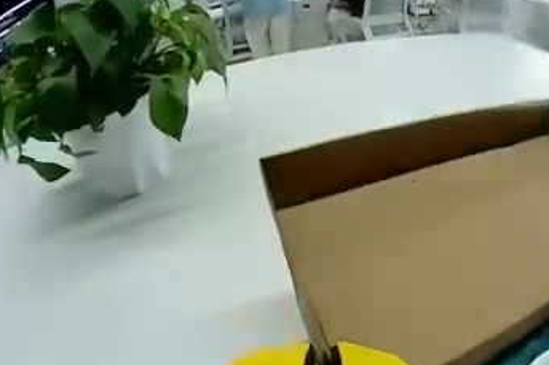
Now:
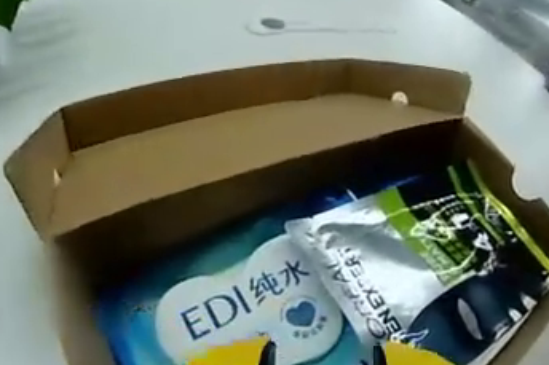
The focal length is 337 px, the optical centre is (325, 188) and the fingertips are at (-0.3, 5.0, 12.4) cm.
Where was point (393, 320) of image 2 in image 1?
out of view
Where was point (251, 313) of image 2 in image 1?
out of view
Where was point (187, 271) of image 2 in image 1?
out of view
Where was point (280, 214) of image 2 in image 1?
[543, 332]
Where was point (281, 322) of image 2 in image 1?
out of view
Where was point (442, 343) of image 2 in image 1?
out of view
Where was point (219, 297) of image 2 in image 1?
out of view
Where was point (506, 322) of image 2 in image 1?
out of view
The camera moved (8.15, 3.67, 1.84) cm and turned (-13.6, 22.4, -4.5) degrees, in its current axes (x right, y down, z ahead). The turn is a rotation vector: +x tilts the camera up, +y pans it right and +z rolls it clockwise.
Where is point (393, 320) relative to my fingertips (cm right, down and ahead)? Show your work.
Same point in image 1: out of view, so can't triangulate
Estimated depth ≈ 15.8 cm
Right of the camera ≈ 3.4 cm
Down from the camera ≈ 6.6 cm
From the fingertips = (right, down, depth) - fingertips = (3.4, 6.6, 15.8) - (-0.3, 5.0, 12.4) = (3.7, 1.6, 3.4) cm
Between the fingers? no
